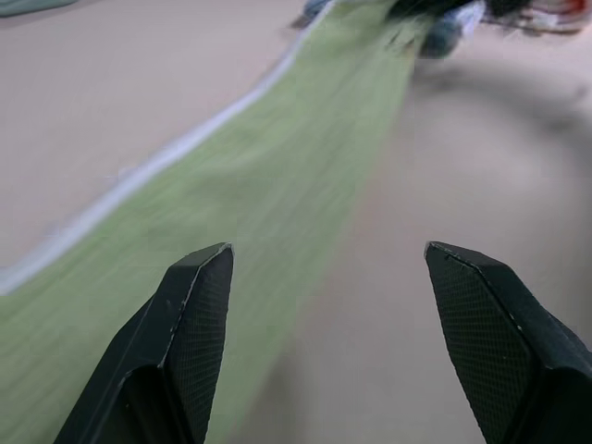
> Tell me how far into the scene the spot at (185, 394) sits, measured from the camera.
62 mm
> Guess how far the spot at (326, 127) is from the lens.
253 mm
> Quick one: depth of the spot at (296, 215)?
190 mm
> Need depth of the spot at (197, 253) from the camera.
88 mm
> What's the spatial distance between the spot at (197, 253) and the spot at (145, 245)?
96 mm
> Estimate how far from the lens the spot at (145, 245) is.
171 mm
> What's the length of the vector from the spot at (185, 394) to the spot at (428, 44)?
374 mm
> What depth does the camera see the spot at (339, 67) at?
322 mm
